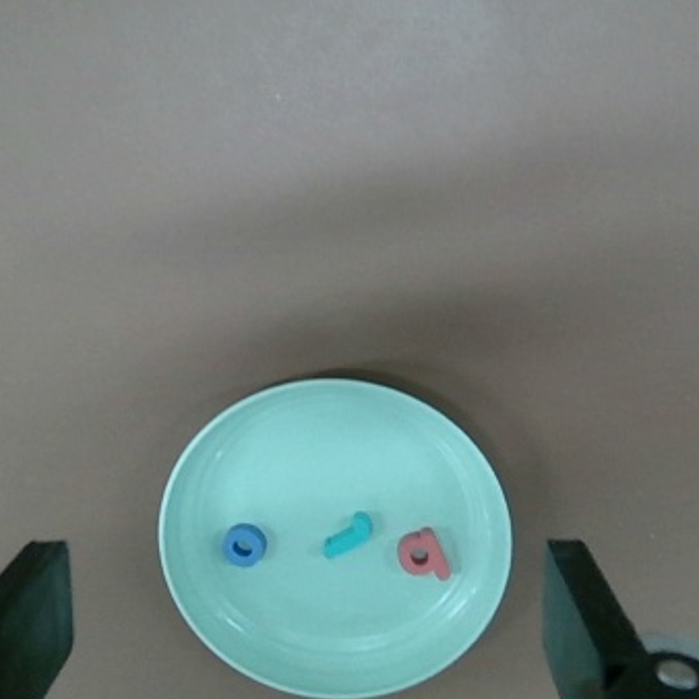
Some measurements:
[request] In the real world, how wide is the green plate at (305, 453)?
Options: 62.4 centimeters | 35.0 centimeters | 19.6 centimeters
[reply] 19.6 centimeters
